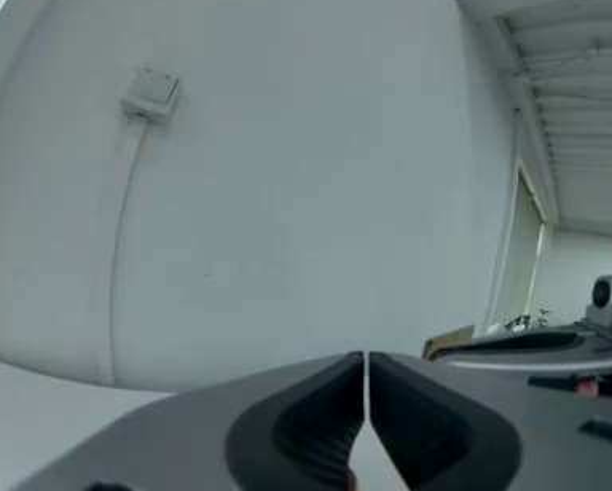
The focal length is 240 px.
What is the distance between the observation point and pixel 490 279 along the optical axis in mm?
1344

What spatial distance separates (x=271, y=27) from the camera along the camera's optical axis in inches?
16.73

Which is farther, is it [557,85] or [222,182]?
[557,85]

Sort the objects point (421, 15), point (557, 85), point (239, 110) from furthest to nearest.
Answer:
point (557, 85) > point (421, 15) > point (239, 110)

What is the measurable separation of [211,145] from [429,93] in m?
0.782

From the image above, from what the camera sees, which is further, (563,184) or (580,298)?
(580,298)

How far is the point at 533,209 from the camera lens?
2.578m

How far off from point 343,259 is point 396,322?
360 millimetres

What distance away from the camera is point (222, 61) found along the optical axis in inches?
15.86

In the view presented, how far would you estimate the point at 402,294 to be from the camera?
0.779m

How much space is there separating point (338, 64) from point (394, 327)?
0.839 m

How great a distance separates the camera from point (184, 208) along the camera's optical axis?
43.2cm

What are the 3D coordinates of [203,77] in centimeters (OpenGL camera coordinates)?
(-20.9, 30.8, -39.7)

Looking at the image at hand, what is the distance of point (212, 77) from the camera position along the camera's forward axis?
0.404m

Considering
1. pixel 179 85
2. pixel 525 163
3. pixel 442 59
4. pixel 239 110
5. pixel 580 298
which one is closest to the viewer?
pixel 179 85

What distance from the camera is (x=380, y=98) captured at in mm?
604

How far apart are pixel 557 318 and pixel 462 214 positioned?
423.4 cm

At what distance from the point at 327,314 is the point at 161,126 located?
550 mm

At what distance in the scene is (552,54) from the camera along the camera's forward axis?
0.787 metres

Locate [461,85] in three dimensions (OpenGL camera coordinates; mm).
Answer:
(686, 763, -823)

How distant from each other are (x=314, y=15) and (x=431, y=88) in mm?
523

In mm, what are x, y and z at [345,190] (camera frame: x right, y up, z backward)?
(96, 141, -595)

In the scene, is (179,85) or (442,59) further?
(442,59)
